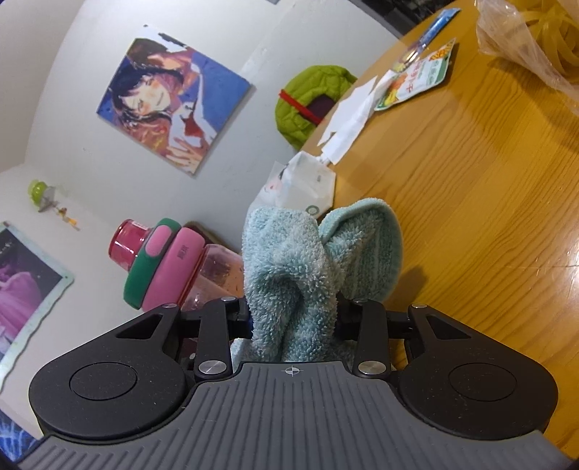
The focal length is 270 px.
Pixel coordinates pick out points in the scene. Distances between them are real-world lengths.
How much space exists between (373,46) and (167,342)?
7.424ft

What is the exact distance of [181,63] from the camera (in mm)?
1599

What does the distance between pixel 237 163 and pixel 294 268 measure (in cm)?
202.5

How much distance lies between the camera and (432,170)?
0.235m

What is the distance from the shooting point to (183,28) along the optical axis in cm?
147.3

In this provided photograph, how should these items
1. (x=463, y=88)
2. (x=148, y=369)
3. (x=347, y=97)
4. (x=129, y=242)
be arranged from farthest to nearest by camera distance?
(x=347, y=97), (x=463, y=88), (x=129, y=242), (x=148, y=369)

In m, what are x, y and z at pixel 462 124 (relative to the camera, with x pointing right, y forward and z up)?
(0.170, 0.222, 0.110)

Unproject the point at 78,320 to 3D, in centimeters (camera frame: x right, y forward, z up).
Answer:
(-154.9, 136.4, -63.0)

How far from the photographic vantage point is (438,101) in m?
0.284

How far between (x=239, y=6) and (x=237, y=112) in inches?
35.05

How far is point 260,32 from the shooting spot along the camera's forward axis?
1.569 metres

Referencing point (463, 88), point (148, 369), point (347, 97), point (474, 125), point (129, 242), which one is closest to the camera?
point (148, 369)

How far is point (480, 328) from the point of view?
12.1 cm

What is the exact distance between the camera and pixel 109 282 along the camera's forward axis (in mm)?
1839

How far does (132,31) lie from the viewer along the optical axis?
54.72 inches

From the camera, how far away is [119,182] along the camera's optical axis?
1930 millimetres

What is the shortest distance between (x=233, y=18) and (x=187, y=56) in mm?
453

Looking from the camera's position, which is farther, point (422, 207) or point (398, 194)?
point (398, 194)

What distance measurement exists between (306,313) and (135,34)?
2.442 metres

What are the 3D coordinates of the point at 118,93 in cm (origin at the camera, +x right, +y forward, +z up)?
(-144.2, 160.7, 112.3)

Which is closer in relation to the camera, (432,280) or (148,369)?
(148,369)

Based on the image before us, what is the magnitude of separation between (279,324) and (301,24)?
7.079ft
